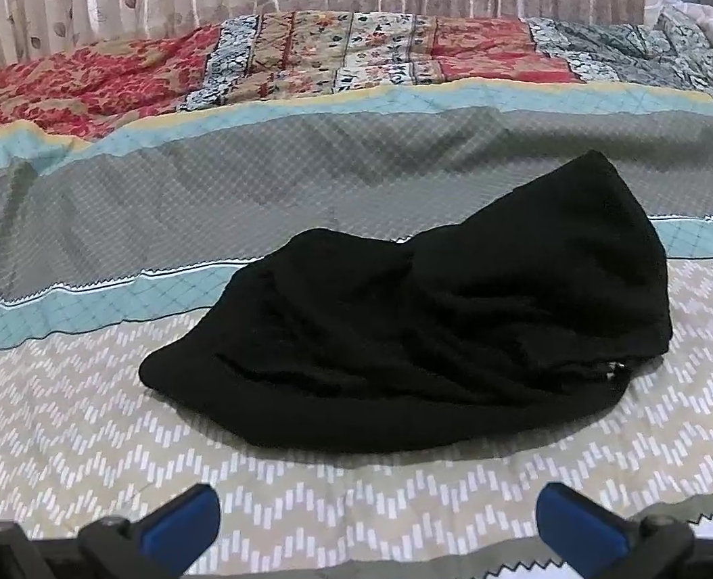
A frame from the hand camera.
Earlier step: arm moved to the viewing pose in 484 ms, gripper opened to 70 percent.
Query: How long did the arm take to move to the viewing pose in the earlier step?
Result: 484 ms
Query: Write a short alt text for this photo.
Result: A gripper faces a bundle of dark cloth lying on a bed with patterned covers.
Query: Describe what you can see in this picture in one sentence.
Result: A crumpled black fabric item rests on a beige, grey and light blue bedspread, with a colourful patterned cloth and curtains behind it and two blue-padded gripper fingers at the bottom.
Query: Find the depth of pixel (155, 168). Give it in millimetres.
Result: 671 mm from the camera.
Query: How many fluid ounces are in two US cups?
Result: Two US cups hold 16 US fluid ounces.
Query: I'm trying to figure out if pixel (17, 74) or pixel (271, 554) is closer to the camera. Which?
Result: Pixel (271, 554) is in front.
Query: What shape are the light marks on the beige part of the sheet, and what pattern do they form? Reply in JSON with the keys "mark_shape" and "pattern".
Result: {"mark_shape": "short bars", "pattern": "zigzag"}
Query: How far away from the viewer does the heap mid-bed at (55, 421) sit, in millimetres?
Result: Roughly 381 mm from the viewpoint.
